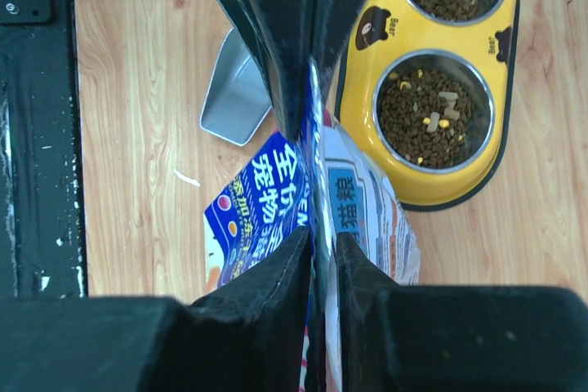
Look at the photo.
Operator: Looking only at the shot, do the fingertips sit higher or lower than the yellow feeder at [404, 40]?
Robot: Lower.
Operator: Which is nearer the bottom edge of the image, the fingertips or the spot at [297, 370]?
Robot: The spot at [297, 370].
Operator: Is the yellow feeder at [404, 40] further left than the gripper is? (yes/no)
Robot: No.
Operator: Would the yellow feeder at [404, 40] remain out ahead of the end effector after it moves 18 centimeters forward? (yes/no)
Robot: Yes.
